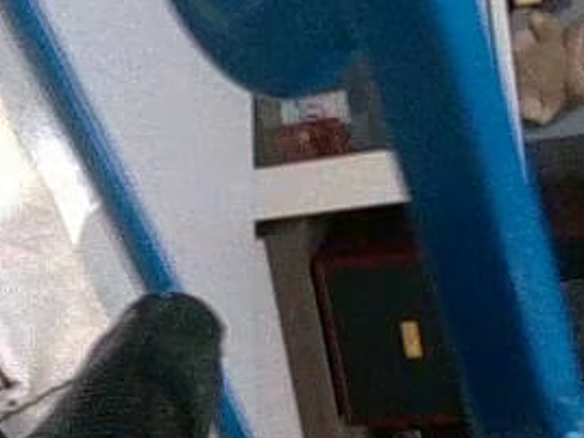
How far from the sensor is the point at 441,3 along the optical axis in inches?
2.38

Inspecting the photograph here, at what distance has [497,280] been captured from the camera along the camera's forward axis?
63 mm

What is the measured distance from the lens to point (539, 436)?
0.213 ft

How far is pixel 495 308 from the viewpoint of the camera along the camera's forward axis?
0.064m

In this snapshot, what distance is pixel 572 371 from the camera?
6.4 centimetres

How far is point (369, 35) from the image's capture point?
6.4cm

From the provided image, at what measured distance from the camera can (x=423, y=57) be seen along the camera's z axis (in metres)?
0.061

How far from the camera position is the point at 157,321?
9.3cm
